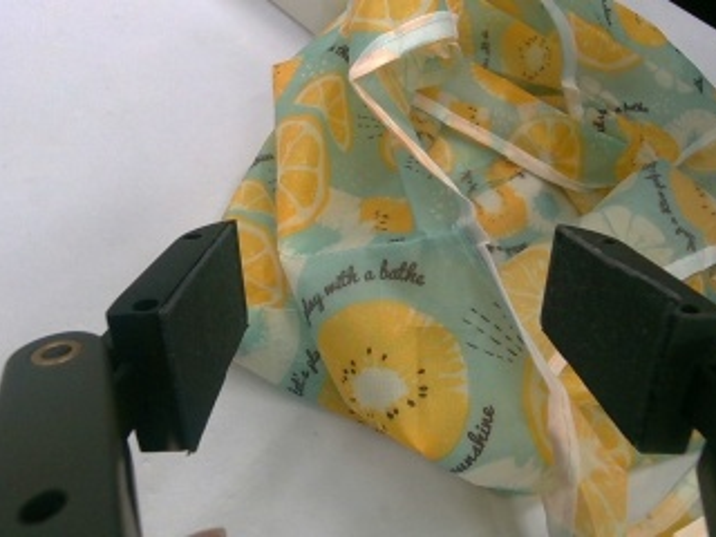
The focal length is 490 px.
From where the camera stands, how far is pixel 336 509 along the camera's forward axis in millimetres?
165

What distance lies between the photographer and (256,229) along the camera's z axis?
0.621 feet

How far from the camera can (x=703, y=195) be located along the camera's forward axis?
21.1 centimetres

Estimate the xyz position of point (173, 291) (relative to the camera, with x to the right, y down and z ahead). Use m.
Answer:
(-0.030, 0.004, 0.079)

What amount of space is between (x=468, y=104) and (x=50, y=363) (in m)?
0.245

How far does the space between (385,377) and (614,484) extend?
0.214ft

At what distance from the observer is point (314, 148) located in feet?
0.552

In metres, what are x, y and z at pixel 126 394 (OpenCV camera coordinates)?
(-0.035, 0.019, 0.074)

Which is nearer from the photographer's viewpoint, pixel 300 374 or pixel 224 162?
pixel 300 374

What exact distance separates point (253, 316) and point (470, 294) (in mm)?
79

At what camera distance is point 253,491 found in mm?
162

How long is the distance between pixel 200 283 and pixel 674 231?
19.0cm

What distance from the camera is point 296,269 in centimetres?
15.6

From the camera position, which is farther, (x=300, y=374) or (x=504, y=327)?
(x=300, y=374)

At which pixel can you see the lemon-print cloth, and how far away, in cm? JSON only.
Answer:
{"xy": [426, 278], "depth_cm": 13.7}

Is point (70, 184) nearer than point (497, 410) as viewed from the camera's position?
No

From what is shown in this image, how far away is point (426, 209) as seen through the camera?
0.142 m

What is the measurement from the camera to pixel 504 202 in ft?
0.829
